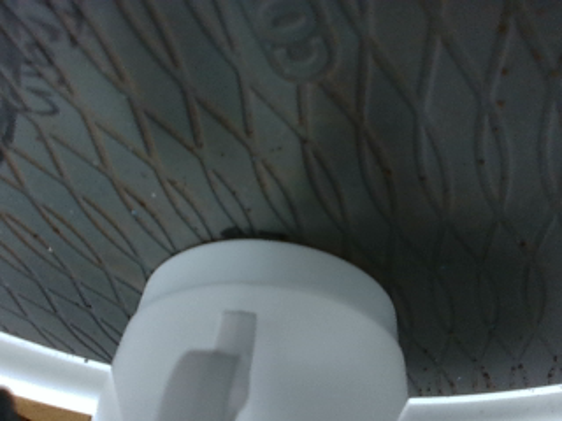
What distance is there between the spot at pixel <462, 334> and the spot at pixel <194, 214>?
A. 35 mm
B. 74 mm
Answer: B
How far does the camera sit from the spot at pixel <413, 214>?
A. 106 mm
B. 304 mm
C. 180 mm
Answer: A
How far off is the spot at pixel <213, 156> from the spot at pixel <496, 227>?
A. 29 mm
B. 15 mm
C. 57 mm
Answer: C
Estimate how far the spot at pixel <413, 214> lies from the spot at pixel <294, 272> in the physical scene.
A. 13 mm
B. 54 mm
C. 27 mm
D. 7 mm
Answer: C
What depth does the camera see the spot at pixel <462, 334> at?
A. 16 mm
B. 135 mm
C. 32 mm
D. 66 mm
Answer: B
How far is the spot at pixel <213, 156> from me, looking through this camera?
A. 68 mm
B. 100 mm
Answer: B
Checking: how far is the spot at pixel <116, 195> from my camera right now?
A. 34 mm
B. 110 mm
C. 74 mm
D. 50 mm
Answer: B
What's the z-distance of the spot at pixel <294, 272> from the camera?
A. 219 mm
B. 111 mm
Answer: B
